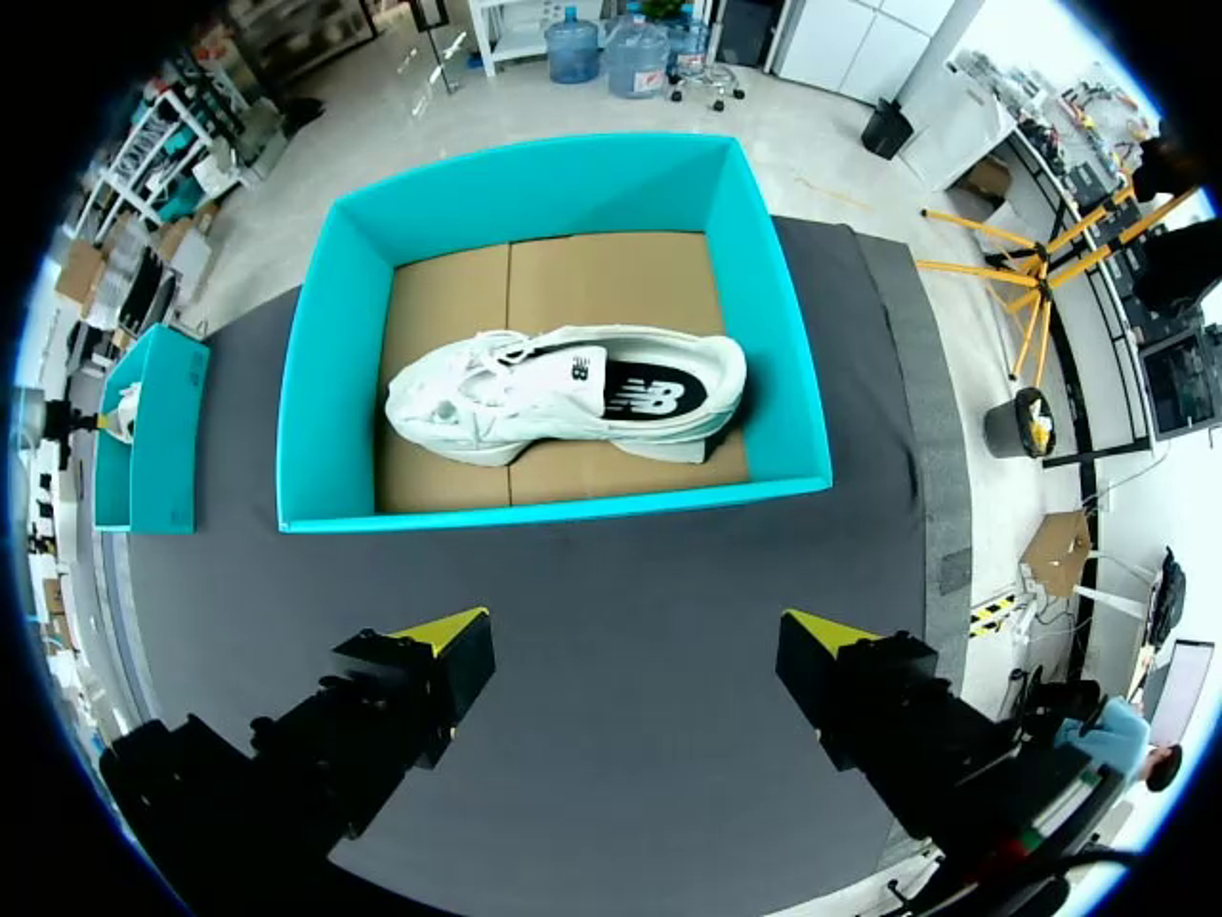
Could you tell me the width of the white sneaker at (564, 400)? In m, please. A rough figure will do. 0.08 meters
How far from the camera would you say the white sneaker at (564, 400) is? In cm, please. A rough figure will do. 25 centimeters
